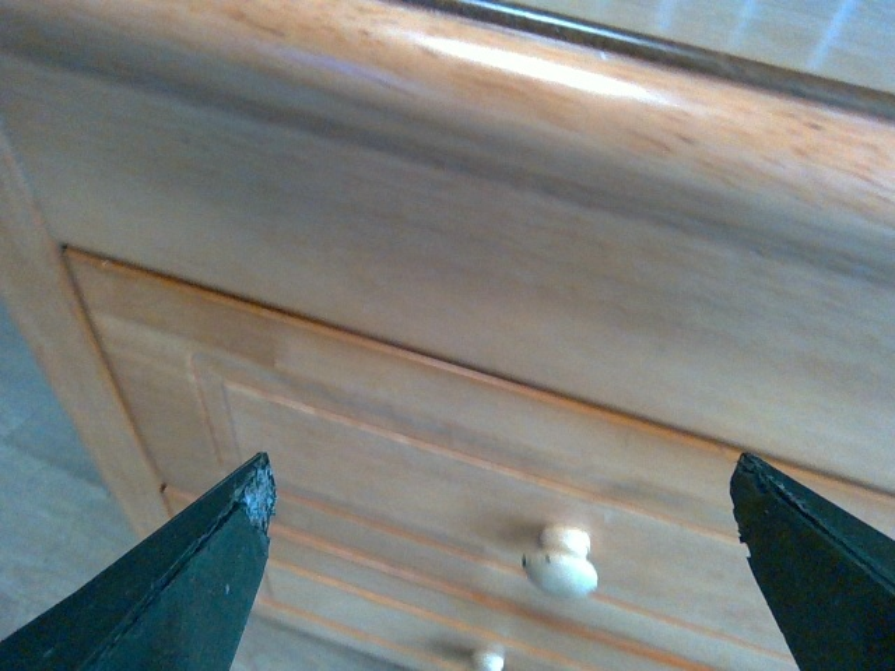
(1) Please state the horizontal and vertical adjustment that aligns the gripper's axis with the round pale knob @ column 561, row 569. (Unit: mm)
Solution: 31 right / 95 down
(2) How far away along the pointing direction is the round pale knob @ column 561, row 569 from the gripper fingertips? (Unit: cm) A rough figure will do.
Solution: 5
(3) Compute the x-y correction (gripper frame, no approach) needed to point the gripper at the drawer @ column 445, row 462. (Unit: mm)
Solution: 9 left / 57 down
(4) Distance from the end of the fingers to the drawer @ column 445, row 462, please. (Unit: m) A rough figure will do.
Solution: 0.09
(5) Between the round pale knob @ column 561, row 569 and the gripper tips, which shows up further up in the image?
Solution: the gripper tips
